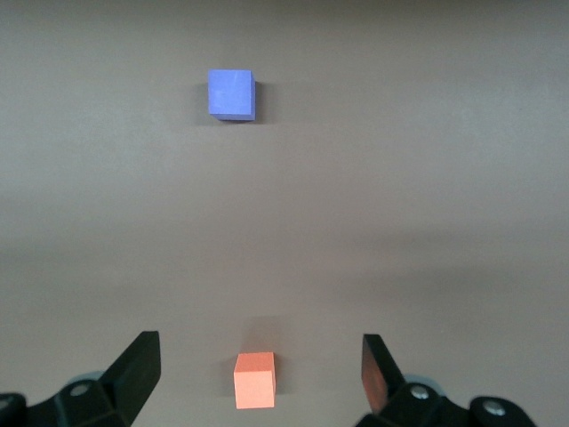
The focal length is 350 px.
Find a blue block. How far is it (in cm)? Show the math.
Location: (229, 86)
Edges: (209, 95), (254, 95)
Apparent size = 254 - 209 = 45 px
Real size ≈ 6.3 cm
Depth = focal length * real size / apparent size = 350 * 6.3 / 45 = 49.0 cm
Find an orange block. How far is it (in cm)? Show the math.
Location: (253, 374)
Edges: (234, 381), (275, 379)
Apparent size = sqrt((275 - 234)^2 + (381 - 379)^2) = 41 px
Real size ≈ 6.5 cm
Depth = focal length * real size / apparent size = 350 * 6.5 / 41 = 55.5 cm
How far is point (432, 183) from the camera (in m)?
0.554
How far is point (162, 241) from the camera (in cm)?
56.5
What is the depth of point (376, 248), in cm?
56.8
